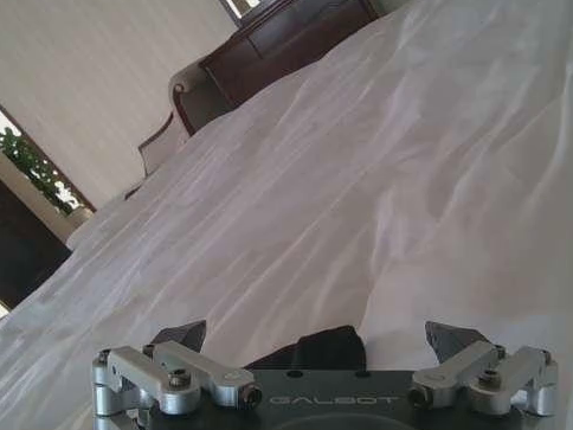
Depth of the point at 450,340 from the viewer? 0.162 metres
Depth of the black fabric at 323,351 from the viewer? 0.263 metres
Depth of the point at 188,158 from the viewer? 1.345 metres
